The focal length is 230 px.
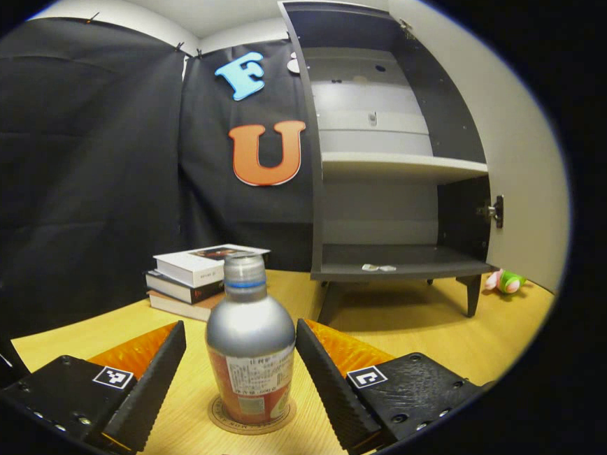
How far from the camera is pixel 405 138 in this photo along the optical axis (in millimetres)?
555

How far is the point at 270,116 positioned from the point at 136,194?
2.036 feet

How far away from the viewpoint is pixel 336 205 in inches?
22.60

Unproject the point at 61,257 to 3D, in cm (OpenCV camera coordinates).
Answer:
(-75.8, 11.8, 39.3)

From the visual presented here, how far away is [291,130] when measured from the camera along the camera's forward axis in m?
0.751

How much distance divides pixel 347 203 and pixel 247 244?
0.421 metres

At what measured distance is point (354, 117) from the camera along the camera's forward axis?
561 millimetres

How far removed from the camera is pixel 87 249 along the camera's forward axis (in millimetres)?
477

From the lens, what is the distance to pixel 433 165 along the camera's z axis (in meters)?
0.308

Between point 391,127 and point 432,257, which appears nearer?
point 432,257

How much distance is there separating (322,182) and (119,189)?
2.291 feet

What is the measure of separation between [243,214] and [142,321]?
559 mm

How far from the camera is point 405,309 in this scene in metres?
0.444

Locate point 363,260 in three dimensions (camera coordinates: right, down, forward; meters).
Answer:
(0.119, 0.070, 0.420)

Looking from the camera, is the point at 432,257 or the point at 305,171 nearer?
the point at 432,257

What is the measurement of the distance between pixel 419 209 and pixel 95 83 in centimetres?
123.0

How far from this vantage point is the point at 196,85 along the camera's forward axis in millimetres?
795

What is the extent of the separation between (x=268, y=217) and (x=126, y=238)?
522 millimetres

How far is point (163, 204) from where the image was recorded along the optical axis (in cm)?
72.7

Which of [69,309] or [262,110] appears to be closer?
[69,309]

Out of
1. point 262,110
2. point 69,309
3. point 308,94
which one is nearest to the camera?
point 308,94

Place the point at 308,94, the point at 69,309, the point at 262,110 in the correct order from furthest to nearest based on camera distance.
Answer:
the point at 262,110
the point at 69,309
the point at 308,94

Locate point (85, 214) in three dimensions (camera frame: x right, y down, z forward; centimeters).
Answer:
(-69.8, -5.2, 47.1)
